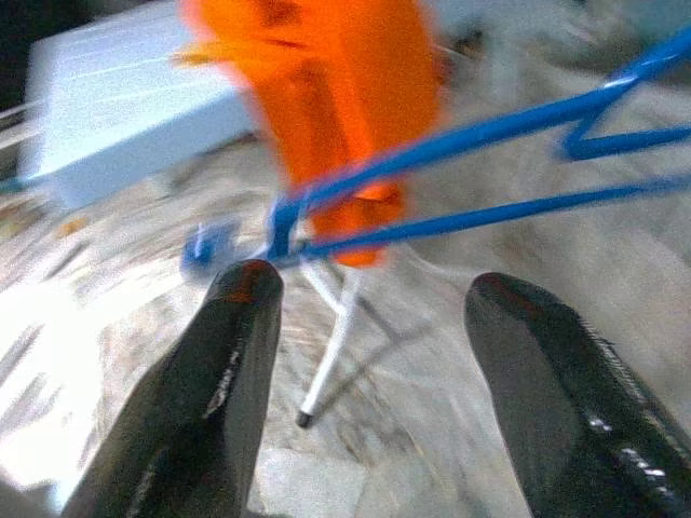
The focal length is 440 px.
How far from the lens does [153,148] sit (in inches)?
15.25

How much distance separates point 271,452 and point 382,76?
2.510 feet

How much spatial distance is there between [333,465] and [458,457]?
23.7 cm

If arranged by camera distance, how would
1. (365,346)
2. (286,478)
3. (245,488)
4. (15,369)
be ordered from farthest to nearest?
1. (15,369)
2. (365,346)
3. (286,478)
4. (245,488)

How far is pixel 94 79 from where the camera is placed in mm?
517

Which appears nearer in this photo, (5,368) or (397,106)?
(397,106)

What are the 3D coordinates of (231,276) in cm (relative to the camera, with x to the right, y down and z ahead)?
(-2.3, 0.4, 8.6)

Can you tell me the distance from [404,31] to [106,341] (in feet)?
3.888

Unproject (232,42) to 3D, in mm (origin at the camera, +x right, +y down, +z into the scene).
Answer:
(-118, -216, 439)

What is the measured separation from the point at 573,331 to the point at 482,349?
29mm

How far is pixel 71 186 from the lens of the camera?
372 mm

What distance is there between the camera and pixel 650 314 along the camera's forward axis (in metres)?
0.919

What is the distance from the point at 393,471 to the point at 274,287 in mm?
829

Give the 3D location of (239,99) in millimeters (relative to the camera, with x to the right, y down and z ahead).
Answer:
(-102, -146, 403)

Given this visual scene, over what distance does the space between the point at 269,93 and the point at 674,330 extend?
0.926 meters

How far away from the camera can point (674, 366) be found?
0.841 meters

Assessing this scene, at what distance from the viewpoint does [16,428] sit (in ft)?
3.543

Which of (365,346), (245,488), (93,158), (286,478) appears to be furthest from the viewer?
(365,346)

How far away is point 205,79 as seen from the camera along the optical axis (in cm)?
42.2

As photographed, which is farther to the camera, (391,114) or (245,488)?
(391,114)

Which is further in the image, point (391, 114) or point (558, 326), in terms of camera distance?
point (391, 114)

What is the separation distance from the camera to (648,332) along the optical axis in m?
0.894

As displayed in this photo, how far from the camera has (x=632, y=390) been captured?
60 millimetres
